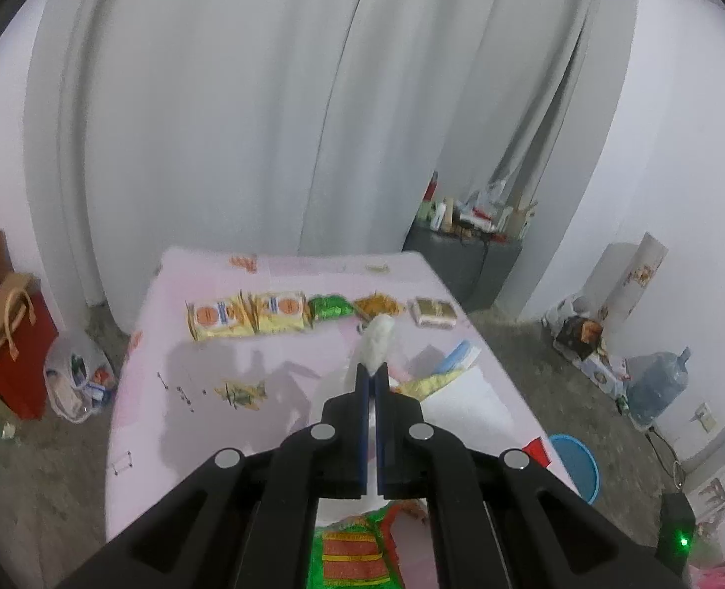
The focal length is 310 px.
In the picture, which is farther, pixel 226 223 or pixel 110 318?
pixel 110 318

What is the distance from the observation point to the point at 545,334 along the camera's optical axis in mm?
1509

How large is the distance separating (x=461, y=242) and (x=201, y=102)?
102.9 cm

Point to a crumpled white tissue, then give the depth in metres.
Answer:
(379, 340), 0.122 metres

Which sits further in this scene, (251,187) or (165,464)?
(251,187)

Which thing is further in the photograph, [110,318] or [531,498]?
[110,318]

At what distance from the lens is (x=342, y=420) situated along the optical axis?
0.086 m

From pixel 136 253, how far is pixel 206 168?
0.398m

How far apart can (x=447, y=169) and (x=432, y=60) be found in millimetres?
527

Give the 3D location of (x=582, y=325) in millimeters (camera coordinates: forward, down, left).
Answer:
(1279, 155, -1131)

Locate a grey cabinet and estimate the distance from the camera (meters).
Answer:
(466, 260), 1.206 meters

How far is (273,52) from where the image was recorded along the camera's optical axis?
0.610 m

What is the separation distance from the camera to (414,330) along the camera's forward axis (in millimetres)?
536

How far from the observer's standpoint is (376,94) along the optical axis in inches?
30.79

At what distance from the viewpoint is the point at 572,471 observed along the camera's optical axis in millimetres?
664

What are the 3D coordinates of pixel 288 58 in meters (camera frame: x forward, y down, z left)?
(0.639, -0.644, 0.206)

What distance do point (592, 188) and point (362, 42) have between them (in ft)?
3.838

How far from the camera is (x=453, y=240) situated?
1.131m

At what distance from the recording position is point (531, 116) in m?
1.161
